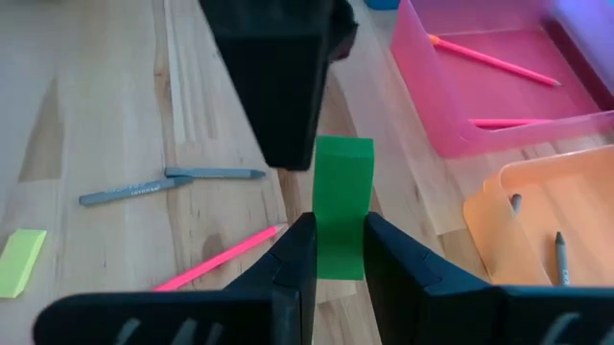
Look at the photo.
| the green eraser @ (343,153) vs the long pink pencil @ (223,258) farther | the long pink pencil |
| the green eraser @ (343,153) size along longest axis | 1.9 inches |
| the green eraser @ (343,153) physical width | 0.7 inches |
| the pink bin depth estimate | 14.6 inches |
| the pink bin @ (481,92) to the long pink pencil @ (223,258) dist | 13.5 inches |
